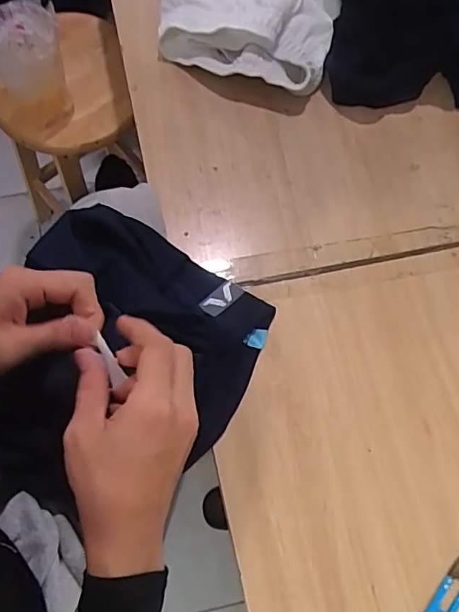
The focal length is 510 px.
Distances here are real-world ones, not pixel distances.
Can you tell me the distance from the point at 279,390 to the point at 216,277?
15.6cm

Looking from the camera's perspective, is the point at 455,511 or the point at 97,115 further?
the point at 97,115

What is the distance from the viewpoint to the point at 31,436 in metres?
0.425

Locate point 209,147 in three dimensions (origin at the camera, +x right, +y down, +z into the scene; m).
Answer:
(-0.027, -0.214, 0.701)

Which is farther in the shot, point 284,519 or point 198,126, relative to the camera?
point 198,126

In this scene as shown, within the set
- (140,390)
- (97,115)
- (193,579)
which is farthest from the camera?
(193,579)

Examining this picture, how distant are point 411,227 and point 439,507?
34.3 centimetres

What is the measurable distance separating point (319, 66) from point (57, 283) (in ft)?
1.701

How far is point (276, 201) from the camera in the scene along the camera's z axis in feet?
2.228

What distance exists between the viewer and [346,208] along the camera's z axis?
0.682m

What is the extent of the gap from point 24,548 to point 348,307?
0.430m

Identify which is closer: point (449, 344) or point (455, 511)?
point (455, 511)

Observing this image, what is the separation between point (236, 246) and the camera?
65.3 cm

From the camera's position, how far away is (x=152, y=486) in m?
0.328

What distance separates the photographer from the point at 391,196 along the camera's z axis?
2.294 feet

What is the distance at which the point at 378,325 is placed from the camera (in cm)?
62.2

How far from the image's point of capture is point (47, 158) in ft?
4.291

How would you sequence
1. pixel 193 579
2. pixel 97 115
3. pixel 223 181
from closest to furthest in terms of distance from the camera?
pixel 223 181 → pixel 97 115 → pixel 193 579

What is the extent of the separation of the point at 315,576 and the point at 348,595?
40 mm

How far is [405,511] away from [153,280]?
37.9cm

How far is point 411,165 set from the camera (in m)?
0.710

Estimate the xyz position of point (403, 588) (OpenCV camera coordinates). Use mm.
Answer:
(186, 302, 543)

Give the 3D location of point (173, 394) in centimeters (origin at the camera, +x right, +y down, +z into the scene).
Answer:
(-3.8, 6.1, 34.9)
